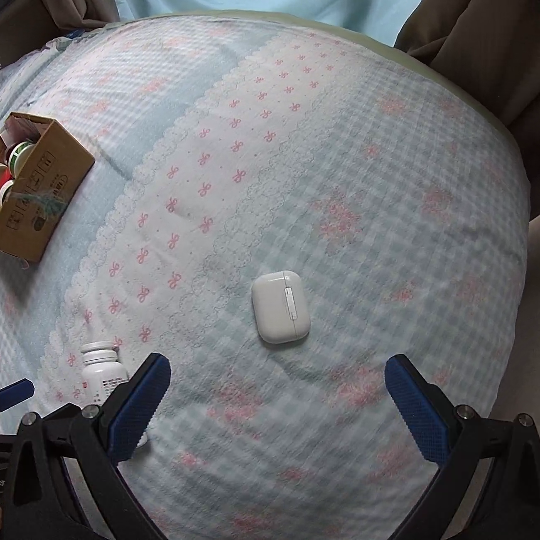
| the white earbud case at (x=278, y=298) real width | 4.2 cm |
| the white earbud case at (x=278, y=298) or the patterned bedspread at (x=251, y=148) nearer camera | the white earbud case |
